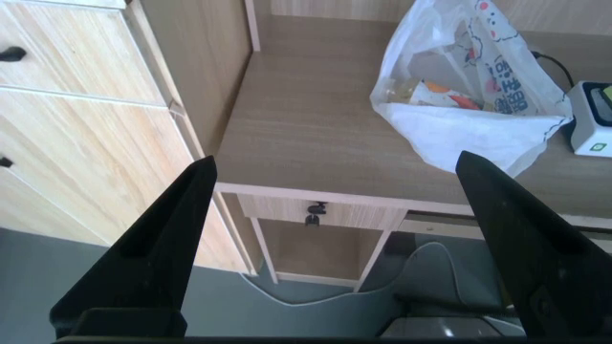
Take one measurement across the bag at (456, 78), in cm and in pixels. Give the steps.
Actual size ≈ 28.8 cm
Opposite edges: (401, 23), (535, 159)
Size in the image = √((535 − 401)² + (159 − 23)²) = 191 px
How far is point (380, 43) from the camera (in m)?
0.666
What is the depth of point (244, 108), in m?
0.557
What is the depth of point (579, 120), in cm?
49.2
